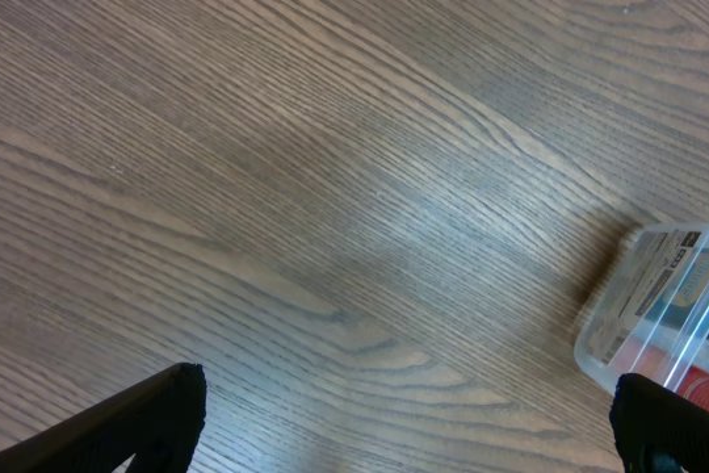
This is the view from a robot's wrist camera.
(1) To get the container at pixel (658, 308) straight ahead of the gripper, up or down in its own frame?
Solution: down
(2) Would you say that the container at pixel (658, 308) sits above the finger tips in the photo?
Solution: yes
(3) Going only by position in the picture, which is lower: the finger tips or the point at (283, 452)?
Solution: the point at (283, 452)
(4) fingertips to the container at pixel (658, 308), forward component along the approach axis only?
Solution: 11.2 centimeters
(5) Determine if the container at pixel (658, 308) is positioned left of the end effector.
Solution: no
